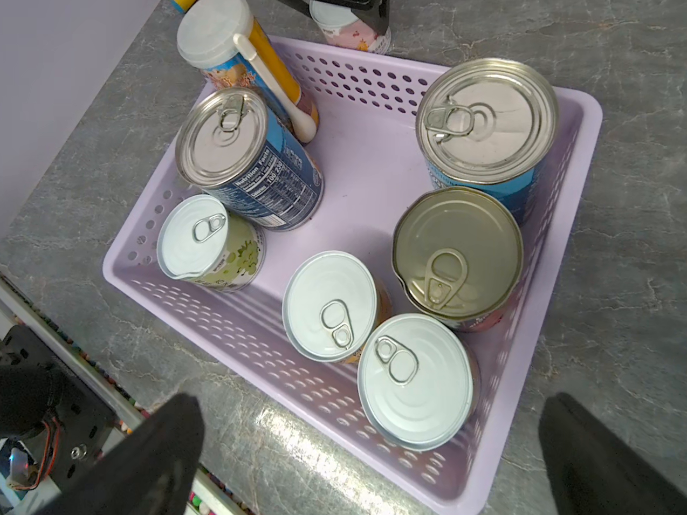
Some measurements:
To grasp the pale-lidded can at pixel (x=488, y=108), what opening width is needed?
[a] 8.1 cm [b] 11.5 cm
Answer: a
